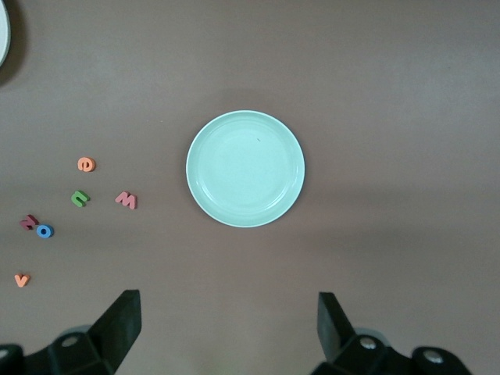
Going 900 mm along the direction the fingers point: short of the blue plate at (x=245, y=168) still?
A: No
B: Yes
A

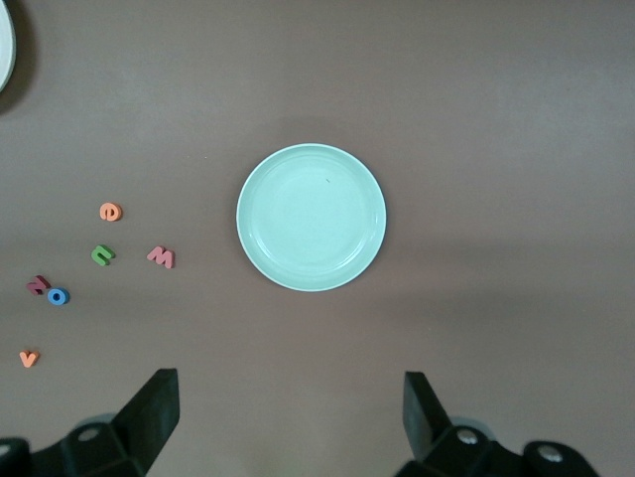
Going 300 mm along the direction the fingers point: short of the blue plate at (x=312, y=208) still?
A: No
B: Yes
B

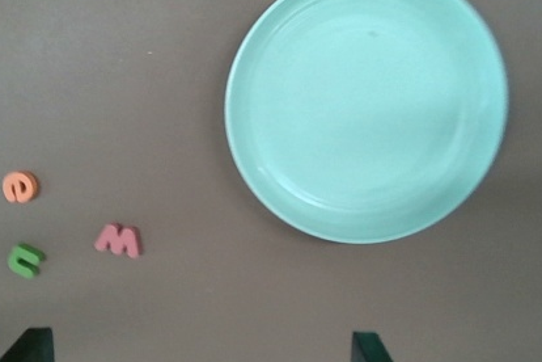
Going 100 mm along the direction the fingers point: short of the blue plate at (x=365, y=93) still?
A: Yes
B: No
A

